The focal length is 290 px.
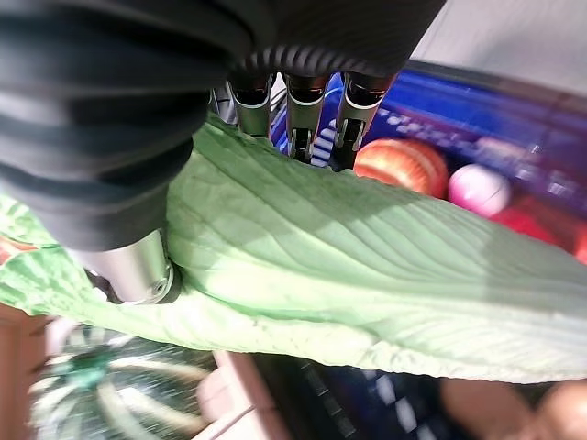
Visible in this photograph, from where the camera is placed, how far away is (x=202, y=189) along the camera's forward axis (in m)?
0.102

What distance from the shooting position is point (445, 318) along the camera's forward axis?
11.2 centimetres

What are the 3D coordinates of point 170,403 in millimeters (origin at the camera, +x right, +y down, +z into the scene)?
(-102, 159, 272)

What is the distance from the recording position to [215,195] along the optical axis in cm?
10.3

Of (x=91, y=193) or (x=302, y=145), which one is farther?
(x=302, y=145)

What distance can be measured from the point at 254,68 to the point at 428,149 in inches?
13.58

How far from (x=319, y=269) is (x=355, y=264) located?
0.047 feet

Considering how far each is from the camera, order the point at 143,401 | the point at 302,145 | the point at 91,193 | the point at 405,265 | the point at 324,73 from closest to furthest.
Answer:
the point at 91,193 < the point at 324,73 < the point at 405,265 < the point at 302,145 < the point at 143,401

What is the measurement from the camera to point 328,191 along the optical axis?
0.383 feet

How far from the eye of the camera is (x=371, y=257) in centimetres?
11.0

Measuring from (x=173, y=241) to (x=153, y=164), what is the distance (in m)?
0.045

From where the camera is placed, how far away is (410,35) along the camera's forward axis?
3.10 inches

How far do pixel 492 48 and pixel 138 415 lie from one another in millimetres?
810

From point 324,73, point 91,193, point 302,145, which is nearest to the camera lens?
point 91,193

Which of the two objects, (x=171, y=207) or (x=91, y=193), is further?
(x=171, y=207)

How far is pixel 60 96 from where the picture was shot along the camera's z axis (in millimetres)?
39

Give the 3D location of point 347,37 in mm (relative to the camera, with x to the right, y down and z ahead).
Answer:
(16, -47, 70)

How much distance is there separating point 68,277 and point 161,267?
1.48 inches

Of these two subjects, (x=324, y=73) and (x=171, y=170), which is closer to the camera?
(x=171, y=170)

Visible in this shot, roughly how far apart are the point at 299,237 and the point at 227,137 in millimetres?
51

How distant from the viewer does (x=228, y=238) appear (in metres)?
0.099

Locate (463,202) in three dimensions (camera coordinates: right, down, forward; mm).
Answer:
(218, -37, 346)

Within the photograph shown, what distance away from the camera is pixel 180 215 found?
98 millimetres
